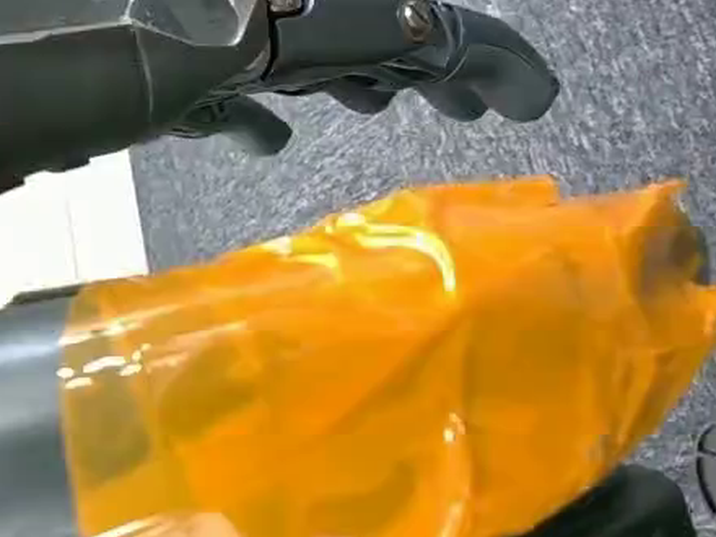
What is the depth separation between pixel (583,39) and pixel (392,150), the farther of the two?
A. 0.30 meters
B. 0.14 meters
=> B. 0.14 meters
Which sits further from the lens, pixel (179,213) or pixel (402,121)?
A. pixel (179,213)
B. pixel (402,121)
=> A. pixel (179,213)
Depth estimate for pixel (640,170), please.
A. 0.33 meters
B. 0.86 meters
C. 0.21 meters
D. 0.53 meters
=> D. 0.53 meters
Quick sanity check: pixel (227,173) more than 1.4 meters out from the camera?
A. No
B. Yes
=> A. No
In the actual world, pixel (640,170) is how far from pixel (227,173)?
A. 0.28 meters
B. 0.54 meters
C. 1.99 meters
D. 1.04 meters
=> B. 0.54 meters
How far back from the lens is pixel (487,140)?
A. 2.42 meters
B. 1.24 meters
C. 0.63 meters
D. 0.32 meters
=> C. 0.63 meters
